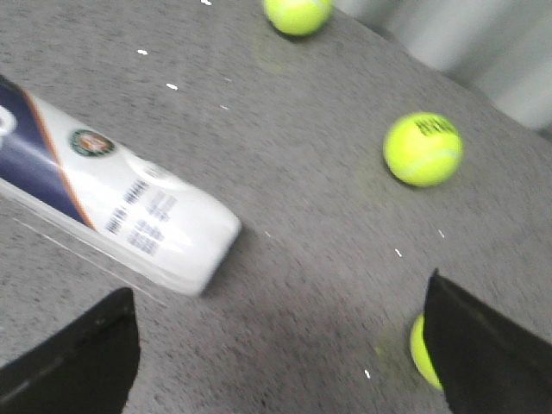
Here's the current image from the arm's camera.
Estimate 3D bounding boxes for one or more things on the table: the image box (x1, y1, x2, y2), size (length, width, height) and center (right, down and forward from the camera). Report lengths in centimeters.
1. yellow tennis ball: [384, 112, 462, 187], [6.6, 5.3, 6.4], [13.0, -4.9, 40.3] cm

